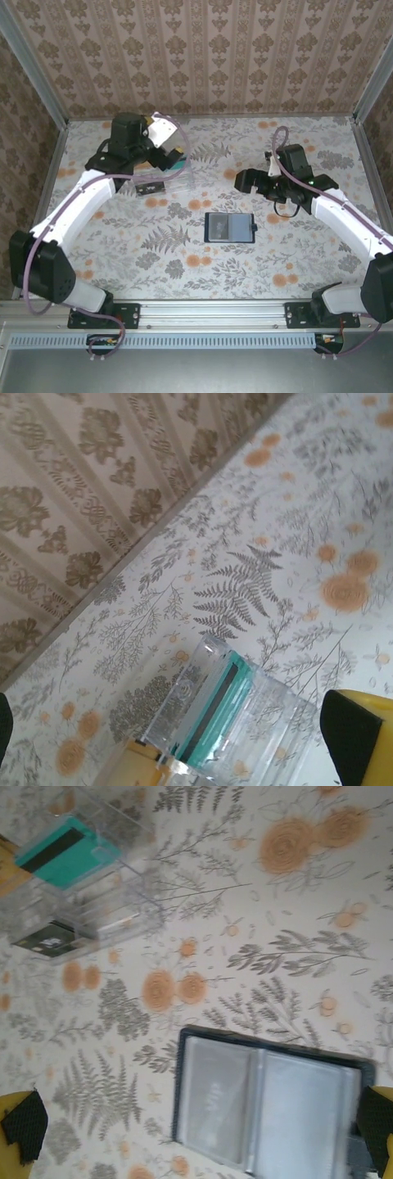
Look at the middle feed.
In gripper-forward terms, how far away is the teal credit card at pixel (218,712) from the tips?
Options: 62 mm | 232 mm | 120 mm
120 mm

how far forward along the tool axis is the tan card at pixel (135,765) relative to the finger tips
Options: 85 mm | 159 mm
85 mm

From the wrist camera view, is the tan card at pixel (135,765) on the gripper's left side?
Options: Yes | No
Yes

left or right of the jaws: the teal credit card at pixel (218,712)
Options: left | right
right

